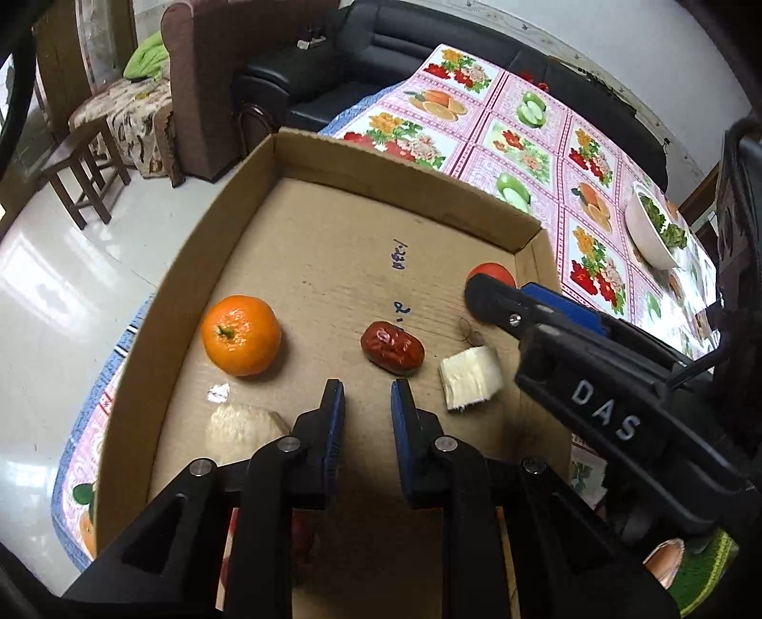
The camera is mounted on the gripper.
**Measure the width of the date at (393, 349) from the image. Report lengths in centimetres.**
2.0

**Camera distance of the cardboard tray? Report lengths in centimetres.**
17.4

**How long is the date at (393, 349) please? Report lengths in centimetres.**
3.1

